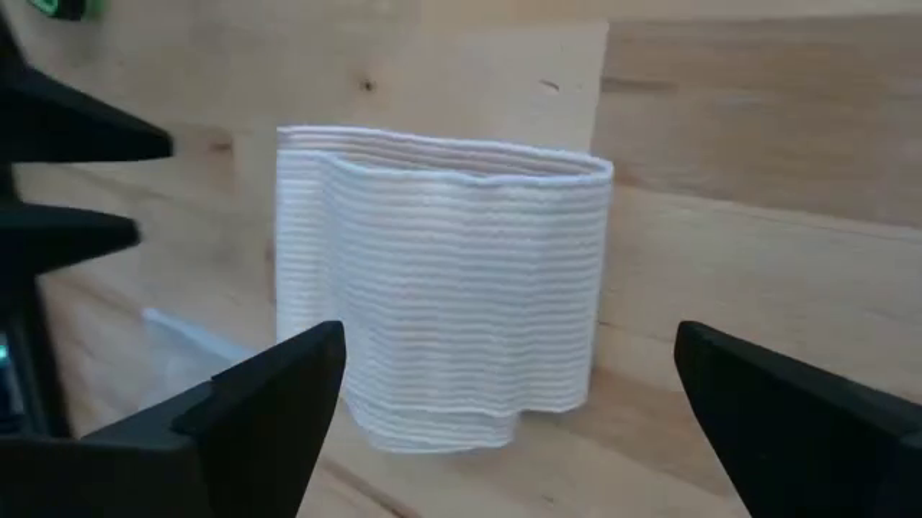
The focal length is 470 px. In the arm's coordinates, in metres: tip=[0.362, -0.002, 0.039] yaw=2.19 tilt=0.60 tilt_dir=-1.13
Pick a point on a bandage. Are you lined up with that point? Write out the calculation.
Bandage: pixel (441, 281)
Where the gripper would land, going straight down: (558, 308)
Gap right in the image ≈ -0.028 m
Gap up in the image ≈ 0.007 m
Image right, in the arm's axes = (cos(yaw), sin(yaw)) = (cos(2.19), sin(2.19)) = (-0.580, 0.814)
Image up, in the arm's axes = (-sin(yaw), cos(yaw)) = (-0.814, -0.580)
Move = gap right × image right + gap up × image up = -0.028 × (-0.580, 0.814) + 0.007 × (-0.814, -0.580) = (0.011, -0.027) m
Goal = tip + move = (0.362, -0.002) + (0.011, -0.027) = (0.373, -0.029) m
Distance to move = √(0.011² + (-0.027)²) = 0.029 m
Lined up (within 0.02 m)? 0.029 ≥ 0.02, so no
